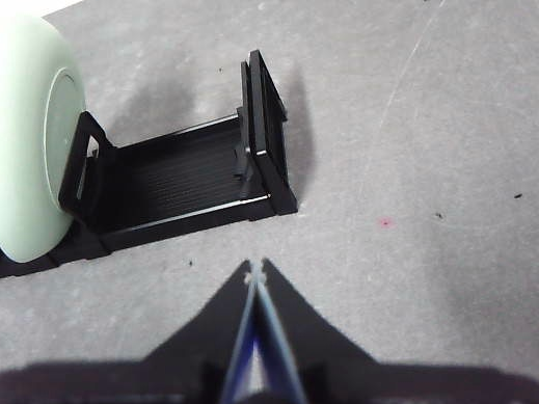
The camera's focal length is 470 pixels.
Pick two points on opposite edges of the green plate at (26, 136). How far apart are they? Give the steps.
True span ≈ 18.1 cm
Opposite edges: (13, 260), (40, 18)
Apparent span = sqrt((40 - 13)^2 + (260 - 18)^2) = 244 px
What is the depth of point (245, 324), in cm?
9.7
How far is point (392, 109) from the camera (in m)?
0.41
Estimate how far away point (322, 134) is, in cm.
42.0
